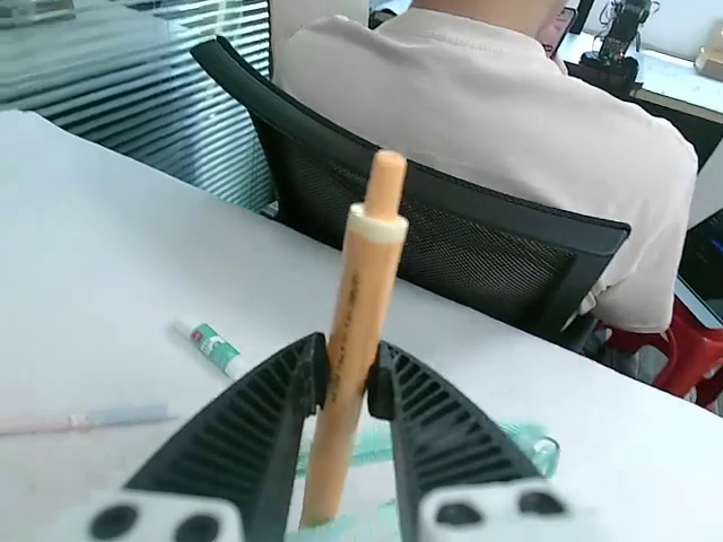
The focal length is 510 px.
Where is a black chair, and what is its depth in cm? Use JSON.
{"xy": [475, 250], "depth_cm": 46.7}
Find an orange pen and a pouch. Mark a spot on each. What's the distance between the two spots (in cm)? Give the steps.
Orange pen: pixel (356, 328), depth ≈ 12.7 cm
Pouch: pixel (524, 434), depth ≈ 42.6 cm
Difference in the image plane ≈ 18.8 cm
Depth difference = 42.6 − 12.7 = 29.9 cm
Total distance = √(difference in the image plane² + depth difference²) = √(18.8² + 29.9²) = 35.3 cm
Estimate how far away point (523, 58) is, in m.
0.45
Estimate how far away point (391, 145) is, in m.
0.46
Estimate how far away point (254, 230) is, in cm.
57.6
